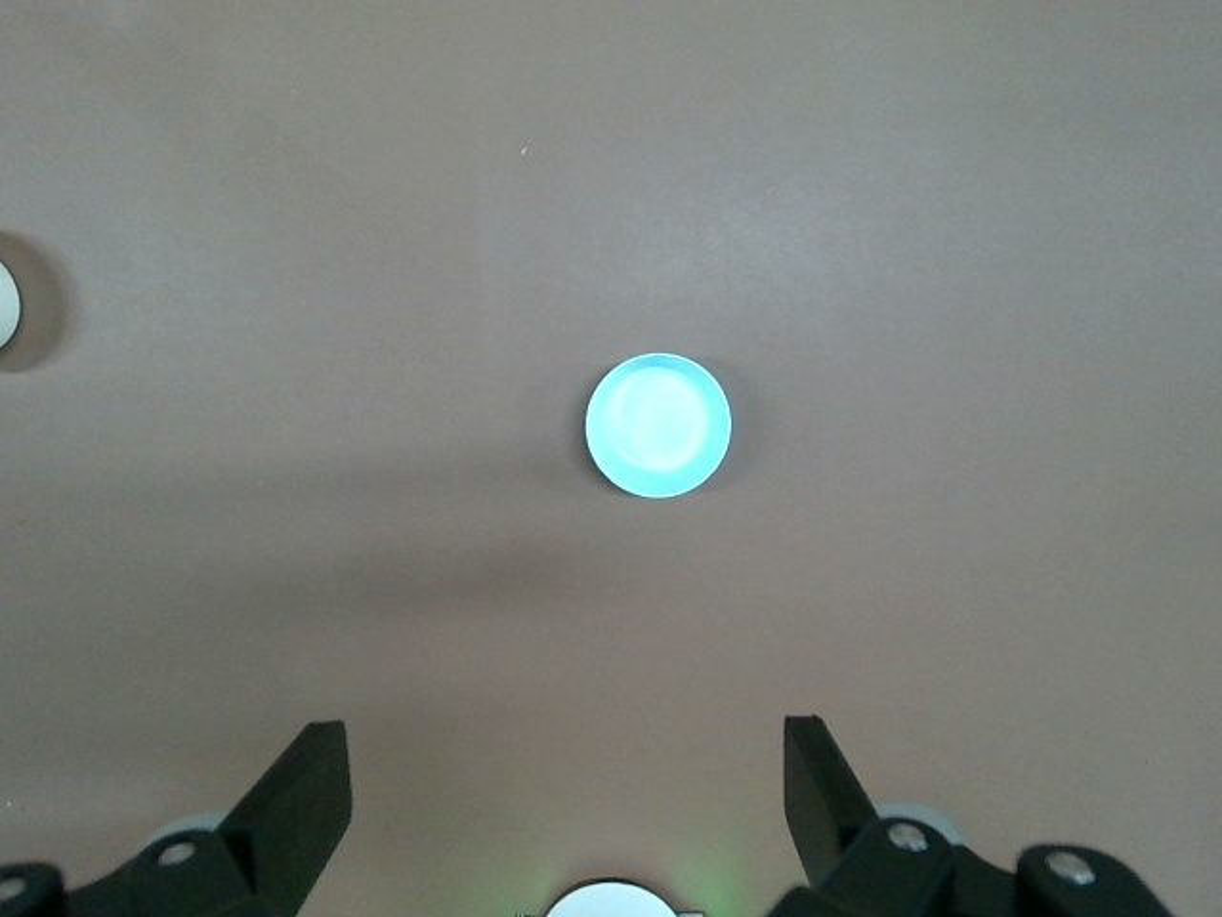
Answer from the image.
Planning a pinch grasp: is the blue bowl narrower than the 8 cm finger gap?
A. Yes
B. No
B
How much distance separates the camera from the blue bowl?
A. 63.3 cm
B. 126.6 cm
A
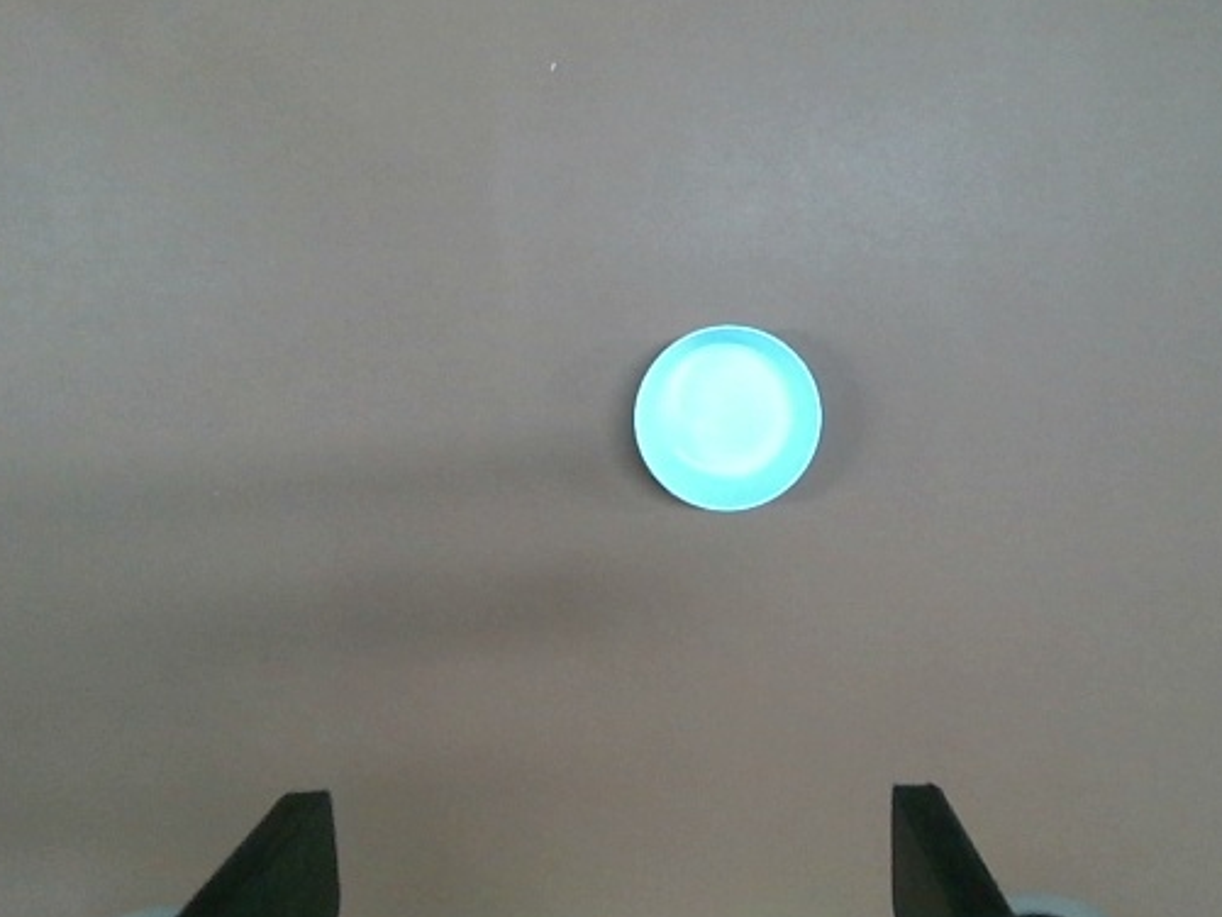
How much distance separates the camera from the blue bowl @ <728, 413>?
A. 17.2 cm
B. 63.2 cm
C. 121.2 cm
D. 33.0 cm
B
